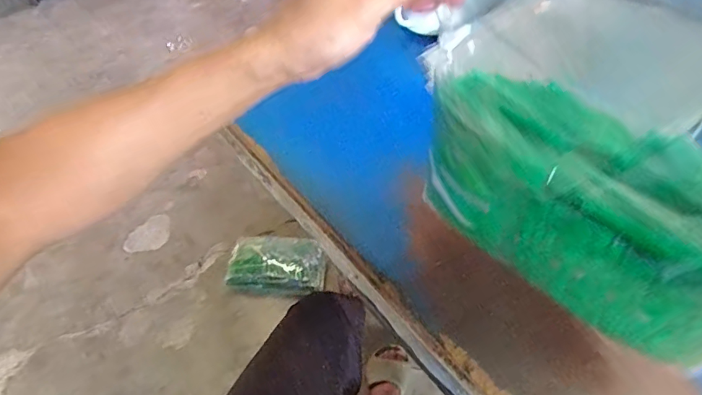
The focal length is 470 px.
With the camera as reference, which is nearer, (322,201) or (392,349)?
(322,201)

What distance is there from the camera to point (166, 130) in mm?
341

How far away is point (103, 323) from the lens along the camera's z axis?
4.197 feet

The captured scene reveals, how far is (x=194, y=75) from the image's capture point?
0.324 metres

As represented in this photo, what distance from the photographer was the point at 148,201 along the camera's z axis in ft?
4.806

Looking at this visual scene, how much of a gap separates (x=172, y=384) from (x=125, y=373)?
0.127 meters

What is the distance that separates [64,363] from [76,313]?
0.448 ft

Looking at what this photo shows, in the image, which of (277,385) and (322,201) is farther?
(322,201)

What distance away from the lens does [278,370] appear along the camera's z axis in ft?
2.166

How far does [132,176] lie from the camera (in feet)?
1.158

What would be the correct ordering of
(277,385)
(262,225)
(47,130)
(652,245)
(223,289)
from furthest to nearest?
(262,225) → (223,289) → (277,385) → (47,130) → (652,245)

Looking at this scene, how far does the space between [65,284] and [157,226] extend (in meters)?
0.295

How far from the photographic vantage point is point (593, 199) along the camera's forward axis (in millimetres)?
289

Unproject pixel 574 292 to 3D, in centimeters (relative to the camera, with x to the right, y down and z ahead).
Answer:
(16.3, 6.9, 34.0)

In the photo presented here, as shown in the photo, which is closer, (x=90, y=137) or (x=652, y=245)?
(x=652, y=245)

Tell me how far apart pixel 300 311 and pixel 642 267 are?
541mm

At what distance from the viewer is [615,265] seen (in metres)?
0.297

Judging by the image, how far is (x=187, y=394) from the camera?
116.4 cm

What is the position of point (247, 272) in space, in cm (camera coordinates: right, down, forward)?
(-28.3, 20.6, 128.1)

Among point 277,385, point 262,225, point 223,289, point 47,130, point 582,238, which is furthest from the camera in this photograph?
point 262,225

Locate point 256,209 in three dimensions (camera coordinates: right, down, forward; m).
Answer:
(-0.300, 0.038, 1.484)

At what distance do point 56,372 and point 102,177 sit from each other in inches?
44.85

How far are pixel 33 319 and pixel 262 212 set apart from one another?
2.284 feet
